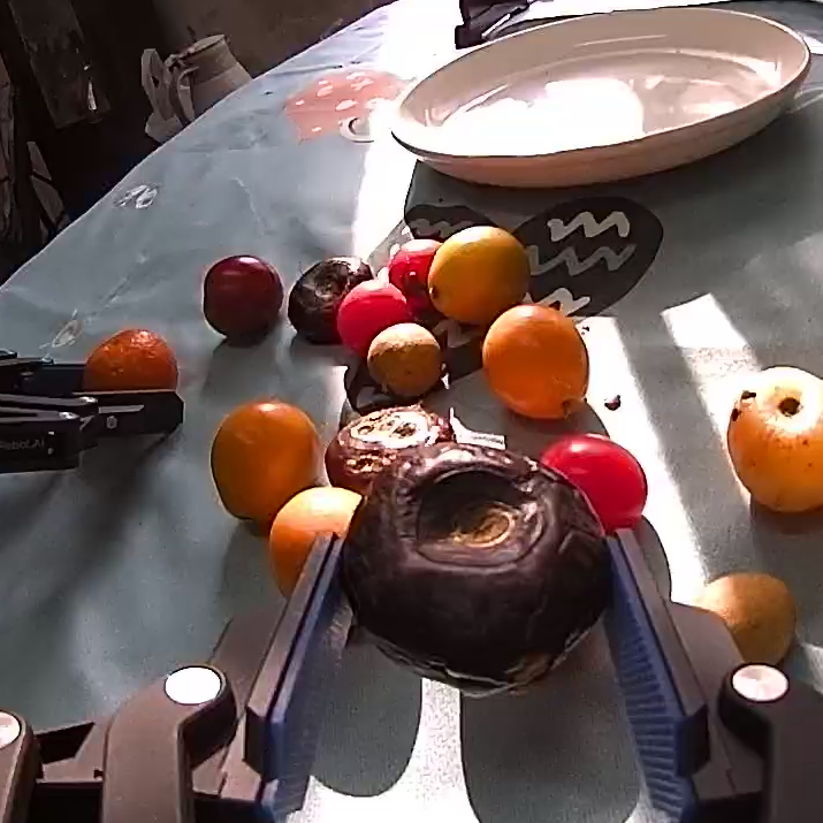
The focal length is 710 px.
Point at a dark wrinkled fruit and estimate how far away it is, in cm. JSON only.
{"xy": [473, 553], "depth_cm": 10.5}
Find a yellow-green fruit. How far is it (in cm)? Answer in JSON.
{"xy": [754, 604], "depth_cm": 14.4}
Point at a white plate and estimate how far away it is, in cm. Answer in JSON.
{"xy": [614, 96], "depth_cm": 42.2}
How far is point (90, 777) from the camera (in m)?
0.062
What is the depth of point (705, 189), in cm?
32.2
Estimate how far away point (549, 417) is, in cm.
23.0
